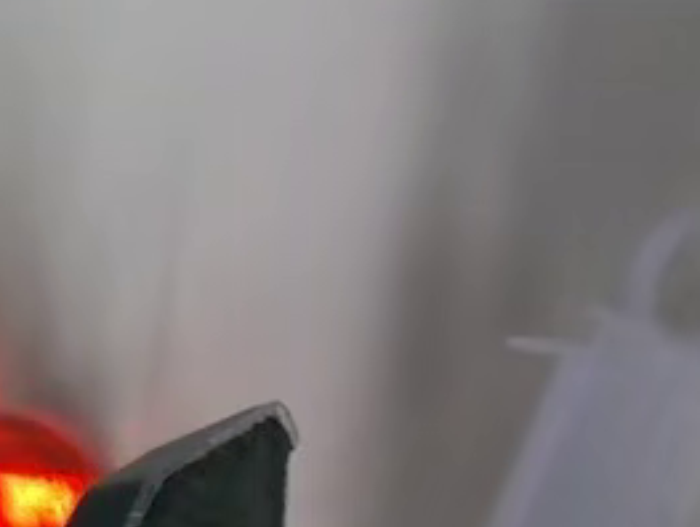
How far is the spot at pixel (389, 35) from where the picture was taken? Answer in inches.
9.7 inches
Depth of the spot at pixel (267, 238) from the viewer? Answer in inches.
9.7 inches
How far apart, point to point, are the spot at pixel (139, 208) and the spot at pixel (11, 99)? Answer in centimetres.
5.0 centimetres
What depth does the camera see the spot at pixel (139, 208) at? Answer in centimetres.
26.2 centimetres
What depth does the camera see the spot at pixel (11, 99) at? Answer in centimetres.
28.5 centimetres
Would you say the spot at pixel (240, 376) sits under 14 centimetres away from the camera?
no
